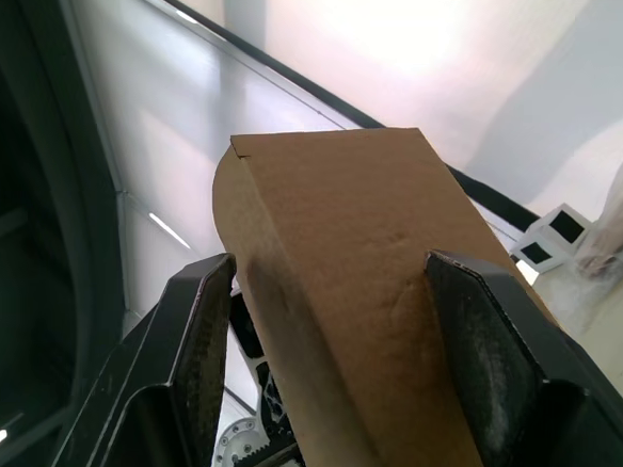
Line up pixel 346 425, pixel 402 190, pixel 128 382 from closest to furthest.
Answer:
pixel 128 382, pixel 346 425, pixel 402 190

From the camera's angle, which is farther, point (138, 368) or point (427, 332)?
point (427, 332)

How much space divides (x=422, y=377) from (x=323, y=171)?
0.058m

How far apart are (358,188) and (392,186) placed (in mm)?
12

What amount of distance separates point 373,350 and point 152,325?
44mm

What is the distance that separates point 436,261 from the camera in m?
0.098

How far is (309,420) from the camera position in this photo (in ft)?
0.311

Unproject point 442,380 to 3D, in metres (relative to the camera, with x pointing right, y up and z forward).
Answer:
(0.028, -0.031, 0.089)

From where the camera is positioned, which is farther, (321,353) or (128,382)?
(321,353)

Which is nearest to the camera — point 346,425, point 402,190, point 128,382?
point 128,382

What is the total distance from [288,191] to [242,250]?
21 millimetres

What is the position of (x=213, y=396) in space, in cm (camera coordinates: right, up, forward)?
(-1.9, -3.2, 8.2)

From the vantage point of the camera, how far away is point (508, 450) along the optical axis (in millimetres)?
67

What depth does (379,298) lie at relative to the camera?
0.314ft

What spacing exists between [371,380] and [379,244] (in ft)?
0.112

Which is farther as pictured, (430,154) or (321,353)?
(430,154)

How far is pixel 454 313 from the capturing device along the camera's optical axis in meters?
0.088

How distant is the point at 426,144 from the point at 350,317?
7.6cm

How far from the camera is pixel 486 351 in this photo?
73 millimetres

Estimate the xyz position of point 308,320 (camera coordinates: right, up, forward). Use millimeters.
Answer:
(0, -19, 90)

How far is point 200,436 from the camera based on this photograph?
71 millimetres

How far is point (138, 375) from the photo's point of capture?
2.37 inches

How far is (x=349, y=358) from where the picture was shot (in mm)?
85
